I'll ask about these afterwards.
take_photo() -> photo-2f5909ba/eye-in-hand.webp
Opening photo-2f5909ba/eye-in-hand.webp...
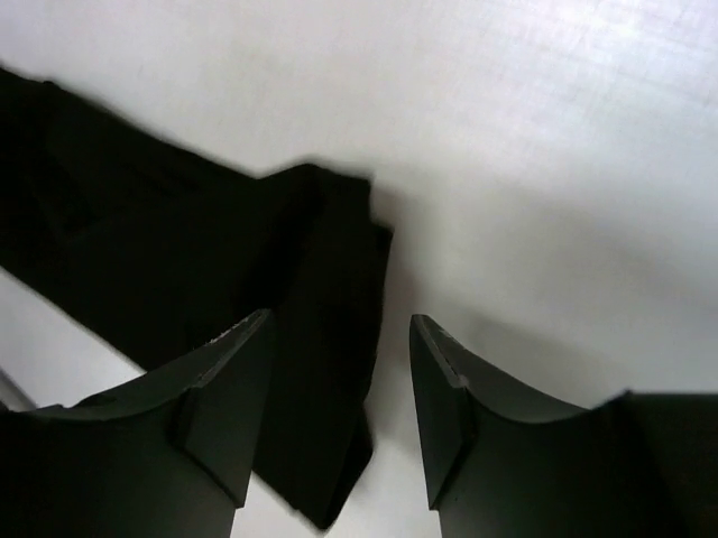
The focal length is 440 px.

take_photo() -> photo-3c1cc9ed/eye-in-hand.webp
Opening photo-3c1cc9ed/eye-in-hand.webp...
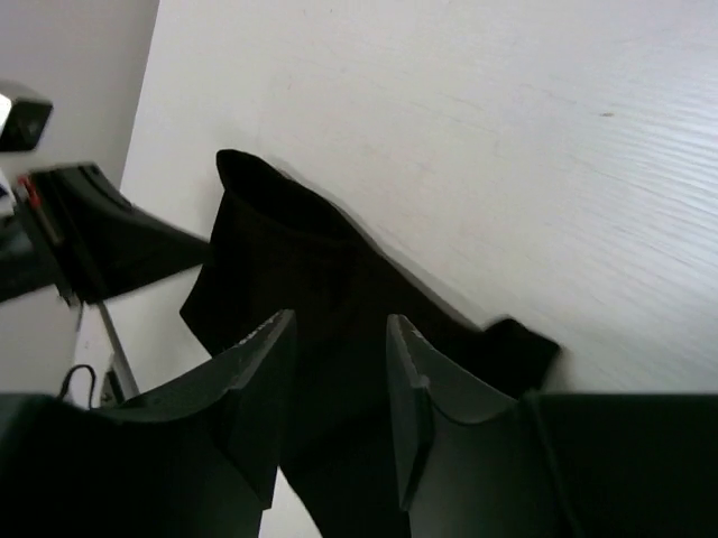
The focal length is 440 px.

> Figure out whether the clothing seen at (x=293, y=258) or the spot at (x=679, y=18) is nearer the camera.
the spot at (x=679, y=18)
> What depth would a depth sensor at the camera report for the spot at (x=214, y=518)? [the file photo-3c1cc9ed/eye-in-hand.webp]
7.5 cm
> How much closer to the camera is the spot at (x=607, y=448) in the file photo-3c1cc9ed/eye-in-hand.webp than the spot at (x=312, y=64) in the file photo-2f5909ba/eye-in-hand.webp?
16.1 cm
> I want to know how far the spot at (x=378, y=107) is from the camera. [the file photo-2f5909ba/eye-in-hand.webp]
18.3 cm
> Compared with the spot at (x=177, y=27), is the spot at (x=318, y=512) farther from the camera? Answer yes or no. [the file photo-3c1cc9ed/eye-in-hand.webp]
no
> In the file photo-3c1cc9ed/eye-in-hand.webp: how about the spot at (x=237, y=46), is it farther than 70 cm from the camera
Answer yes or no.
no
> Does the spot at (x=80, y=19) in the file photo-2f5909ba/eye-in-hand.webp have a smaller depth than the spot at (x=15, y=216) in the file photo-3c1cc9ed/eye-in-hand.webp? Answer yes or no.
yes
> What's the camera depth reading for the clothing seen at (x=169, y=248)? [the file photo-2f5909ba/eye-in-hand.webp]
25.1 cm
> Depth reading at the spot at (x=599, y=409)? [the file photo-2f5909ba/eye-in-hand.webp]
4.3 cm
